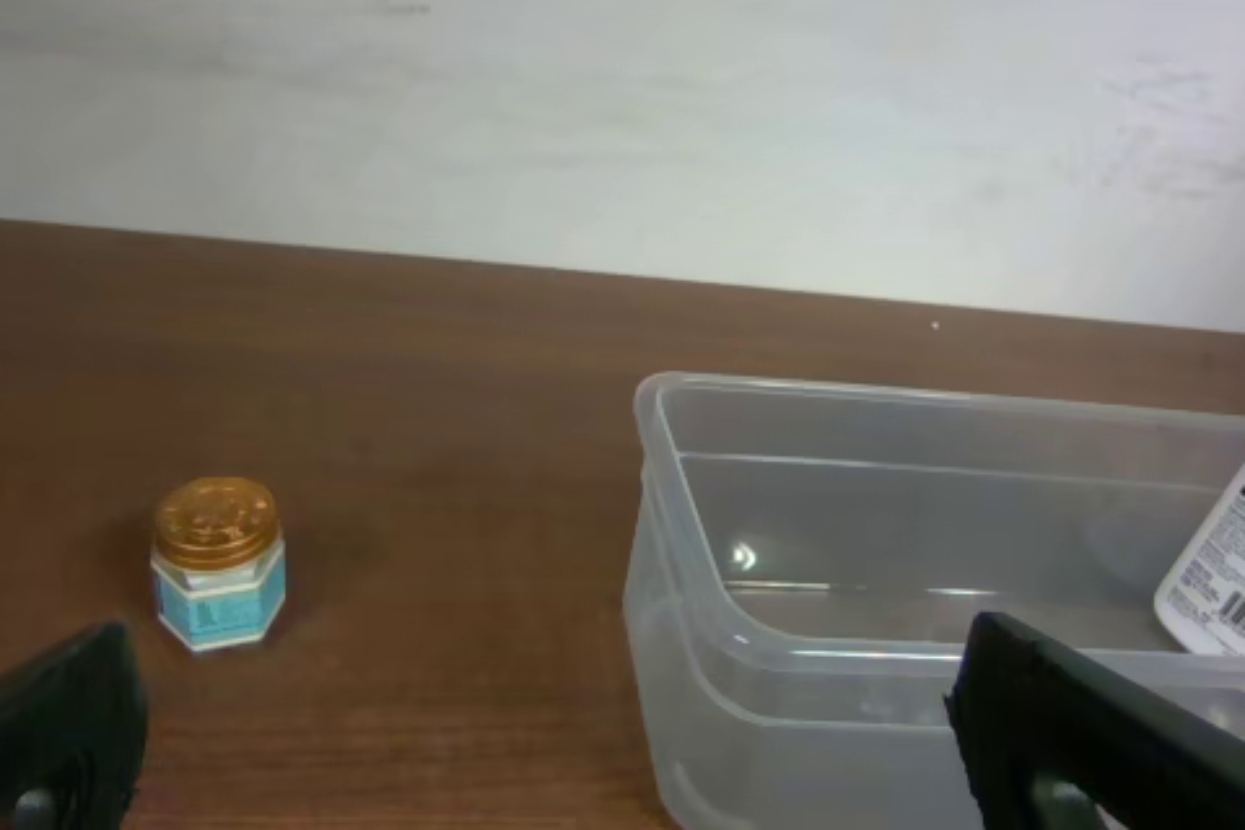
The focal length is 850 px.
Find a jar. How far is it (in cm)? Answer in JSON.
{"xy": [219, 535], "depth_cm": 27.7}
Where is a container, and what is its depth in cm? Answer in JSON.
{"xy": [862, 514], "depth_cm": 35.0}
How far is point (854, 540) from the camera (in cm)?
35.7
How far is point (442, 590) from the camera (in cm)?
33.8
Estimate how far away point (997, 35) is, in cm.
58.7
